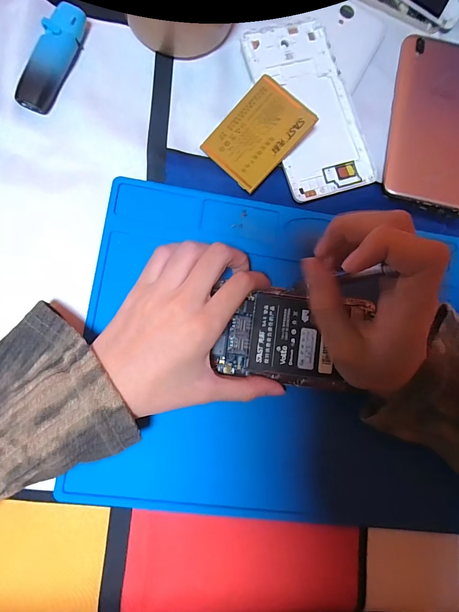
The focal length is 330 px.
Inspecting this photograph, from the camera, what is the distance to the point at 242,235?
0.26 metres

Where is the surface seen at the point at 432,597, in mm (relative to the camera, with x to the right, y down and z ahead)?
(150, 215, 243)

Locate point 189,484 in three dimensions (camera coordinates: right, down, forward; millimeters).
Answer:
(-29, 127, 235)

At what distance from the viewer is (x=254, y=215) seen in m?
0.26

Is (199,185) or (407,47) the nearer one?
(199,185)

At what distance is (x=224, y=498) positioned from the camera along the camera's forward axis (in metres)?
0.23

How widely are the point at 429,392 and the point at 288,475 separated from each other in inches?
4.54

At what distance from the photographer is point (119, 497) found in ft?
0.74

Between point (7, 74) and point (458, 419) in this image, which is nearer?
point (458, 419)

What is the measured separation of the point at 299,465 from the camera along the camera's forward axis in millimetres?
247

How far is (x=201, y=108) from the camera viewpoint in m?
0.26

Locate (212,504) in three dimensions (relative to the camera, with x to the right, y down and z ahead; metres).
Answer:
(-0.012, 0.140, 0.233)

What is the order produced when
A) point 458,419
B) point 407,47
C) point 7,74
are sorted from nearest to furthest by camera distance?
point 458,419 → point 7,74 → point 407,47

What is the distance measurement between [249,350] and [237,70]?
0.734 feet

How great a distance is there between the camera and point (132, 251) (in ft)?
0.80

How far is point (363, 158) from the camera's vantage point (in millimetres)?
261

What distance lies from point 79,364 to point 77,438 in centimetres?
4.2

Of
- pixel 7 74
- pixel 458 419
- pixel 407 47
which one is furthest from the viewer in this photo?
pixel 407 47

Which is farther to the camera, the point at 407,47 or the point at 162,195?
the point at 407,47

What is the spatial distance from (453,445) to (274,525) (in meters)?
0.14

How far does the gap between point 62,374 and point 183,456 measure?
10.4 cm

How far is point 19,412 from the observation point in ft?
0.61

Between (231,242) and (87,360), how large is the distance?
0.432 ft
